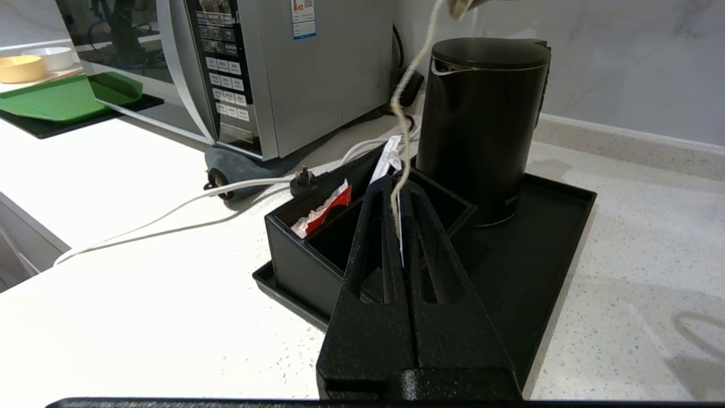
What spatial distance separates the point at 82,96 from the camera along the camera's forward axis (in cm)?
79.6

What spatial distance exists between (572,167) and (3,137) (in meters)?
0.940

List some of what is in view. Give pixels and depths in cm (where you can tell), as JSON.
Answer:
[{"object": "microwave", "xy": [282, 67], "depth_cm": 48.5}, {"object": "red-and-white sachet", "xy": [325, 209], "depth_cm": 32.1}, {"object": "compartment box", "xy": [316, 238], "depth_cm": 30.3}, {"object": "tea bag string", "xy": [396, 101]}, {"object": "black tray", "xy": [544, 249], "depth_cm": 38.5}]

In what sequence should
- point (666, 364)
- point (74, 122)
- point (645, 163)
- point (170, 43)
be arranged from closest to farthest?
point (666, 364), point (170, 43), point (645, 163), point (74, 122)

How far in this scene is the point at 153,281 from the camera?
0.363m

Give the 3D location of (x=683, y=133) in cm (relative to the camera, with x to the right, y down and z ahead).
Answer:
(46.6, -11.3, 52.8)

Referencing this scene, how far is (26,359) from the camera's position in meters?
0.290

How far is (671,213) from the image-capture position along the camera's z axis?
0.446 metres

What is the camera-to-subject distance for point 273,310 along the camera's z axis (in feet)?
1.096

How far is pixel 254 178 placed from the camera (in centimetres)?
50.4

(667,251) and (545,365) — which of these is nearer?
(545,365)

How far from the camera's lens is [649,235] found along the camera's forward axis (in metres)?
0.412

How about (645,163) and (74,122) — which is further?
(74,122)

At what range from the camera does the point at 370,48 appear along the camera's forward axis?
2.062ft

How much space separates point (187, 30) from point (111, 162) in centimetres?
25.1

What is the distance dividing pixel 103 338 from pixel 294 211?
194mm

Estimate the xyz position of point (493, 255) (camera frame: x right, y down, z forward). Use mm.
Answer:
(134, 46, 377)

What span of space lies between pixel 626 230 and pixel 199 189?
1.780 feet
